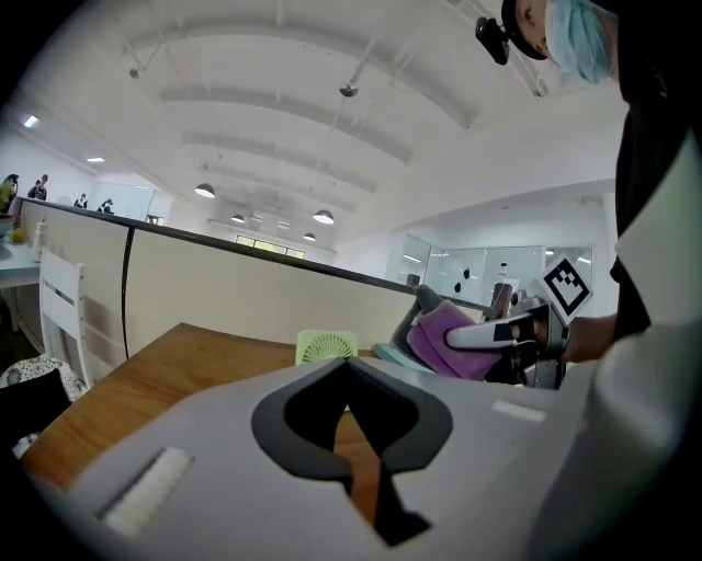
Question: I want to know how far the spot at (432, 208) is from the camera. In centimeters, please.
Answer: Roughly 271.5 centimeters.

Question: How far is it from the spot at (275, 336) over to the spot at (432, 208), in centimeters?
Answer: About 320.8 centimeters, straight-line.

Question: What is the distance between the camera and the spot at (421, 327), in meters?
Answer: Roughly 0.200 meters from the viewpoint.

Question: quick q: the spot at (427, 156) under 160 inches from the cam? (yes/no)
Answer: Yes.

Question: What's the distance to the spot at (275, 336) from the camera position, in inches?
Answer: Depth: 19.5 inches.

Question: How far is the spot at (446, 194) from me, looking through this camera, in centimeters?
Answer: Roughly 243.8 centimeters from the viewpoint.

